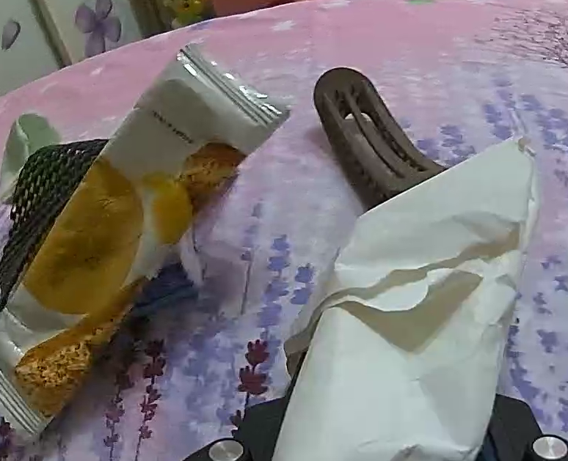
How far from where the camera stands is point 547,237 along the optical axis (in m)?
0.141

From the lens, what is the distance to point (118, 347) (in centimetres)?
16.0

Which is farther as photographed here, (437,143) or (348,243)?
(437,143)

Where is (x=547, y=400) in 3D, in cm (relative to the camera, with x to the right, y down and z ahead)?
(7.1, 4.8, 10.4)

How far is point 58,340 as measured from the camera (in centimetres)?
14.1

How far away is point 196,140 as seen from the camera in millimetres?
143

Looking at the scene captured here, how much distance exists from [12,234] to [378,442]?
20.3 centimetres

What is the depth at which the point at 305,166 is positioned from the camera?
20.1 centimetres

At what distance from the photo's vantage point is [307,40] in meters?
0.300

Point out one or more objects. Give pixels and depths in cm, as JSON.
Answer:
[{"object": "brown hair clip", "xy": [369, 144], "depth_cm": 17.9}, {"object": "yellow-and-white snack wrapper", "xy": [97, 246], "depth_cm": 14.1}, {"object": "black woven mat", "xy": [46, 187], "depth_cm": 18.9}, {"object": "white crumpled tissue", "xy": [420, 305], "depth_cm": 8.6}]

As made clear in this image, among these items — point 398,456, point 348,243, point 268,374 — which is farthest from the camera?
point 268,374

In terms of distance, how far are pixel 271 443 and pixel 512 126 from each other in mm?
175

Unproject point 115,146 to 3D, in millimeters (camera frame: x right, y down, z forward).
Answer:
(-57, -28, 143)

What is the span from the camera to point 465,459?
0.063 meters

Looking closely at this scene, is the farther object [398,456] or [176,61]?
[176,61]

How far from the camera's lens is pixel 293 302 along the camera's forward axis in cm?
15.3

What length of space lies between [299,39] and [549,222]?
226 mm

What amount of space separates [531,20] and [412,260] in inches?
10.58
